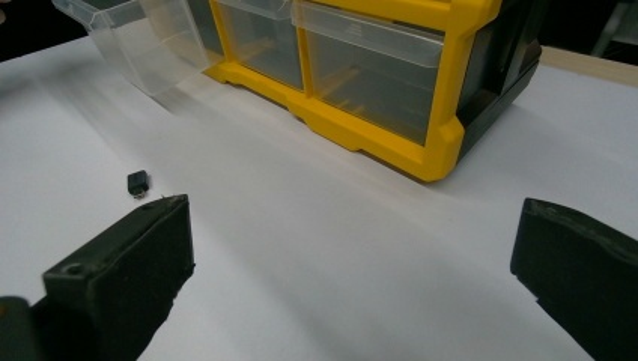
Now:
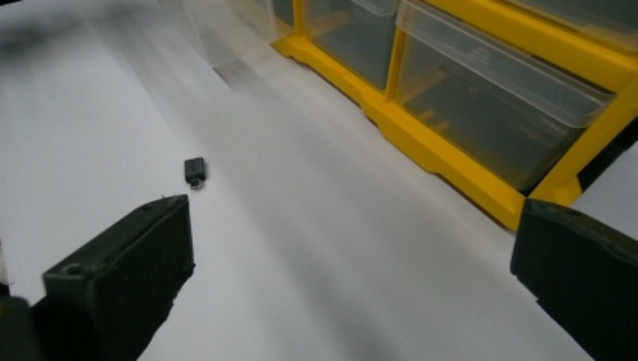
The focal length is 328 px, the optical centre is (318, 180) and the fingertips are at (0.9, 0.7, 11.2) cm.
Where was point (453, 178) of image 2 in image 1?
[373, 149]
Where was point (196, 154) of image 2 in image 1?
[139, 168]
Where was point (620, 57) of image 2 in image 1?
[434, 3]
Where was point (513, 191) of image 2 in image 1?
[418, 146]
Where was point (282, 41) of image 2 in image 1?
[214, 68]
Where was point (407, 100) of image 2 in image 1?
[325, 94]
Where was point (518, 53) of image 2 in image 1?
[382, 22]
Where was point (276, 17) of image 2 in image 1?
[206, 49]
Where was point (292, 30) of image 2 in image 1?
[223, 58]
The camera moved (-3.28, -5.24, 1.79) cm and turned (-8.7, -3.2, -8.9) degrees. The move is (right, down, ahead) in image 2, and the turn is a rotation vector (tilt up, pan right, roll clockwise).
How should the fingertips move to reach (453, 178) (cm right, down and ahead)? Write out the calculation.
Same point in image 1: (373, 149)
Lens distortion: small
Without the rotation = (373, 149) rotated by (8.7, 3.2, 8.9) degrees = (402, 108)
Disparity in y = 108 - 178 = -70 px
Pixels from centre = 108 - 180 = -72 px
Depth = (focal length * move down - pixels from centre * move ahead) / disparity = (328 * (-5.24) - (-72) * 1.79) / (-70) = (-1718.72 - (-128.88)) / (-70) = -1589.84 / (-70) = 22.7 cm
Right of the camera = (x - centre x) * depth / focal length = (453 - 318) * 22.7 / 328 = 9.3 cm
Down from the camera = (y - centre y) * depth / focal length = (178 - 180) * 22.7 / 328 = -0.1 cm
Offset = (right, down, depth) - fingertips = (9.3, -0.1, 22.7) - (0.9, 0.7, 11.2) = (8.4, -0.8, 11.5) cm
Between the fingers? no
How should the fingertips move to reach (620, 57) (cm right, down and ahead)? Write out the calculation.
Same point in image 1: (434, 3)
Lens distortion: small
Without the rotation = (434, 3) rotated by (8.7, 3.2, 8.9) degrees = (502, -48)
Disparity in x = 502 - 620 = -118 px
Pixels from centre = 502 - 318 = 184 px
Depth = (focal length * move right - pixels from centre * move ahead) / disparity = (328 * (-3.28) - 184 * 1.79) / (-118) = (-1075.84 - 329.36) / (-118) = -1405.2 / (-118) = 11.9 cm
Right of the camera = (x - centre x) * depth / focal length = (620 - 318) * 11.9 / 328 = 11.0 cm
Down from the camera = (y - centre y) * depth / focal length = (57 - 180) * 11.9 / 328 = -4.5 cm
Offset = (right, down, depth) - fingertips = (11.0, -4.5, 11.9) - (0.9, 0.7, 11.2) = (10.1, -5.2, 0.7) cm
Between the fingers? no
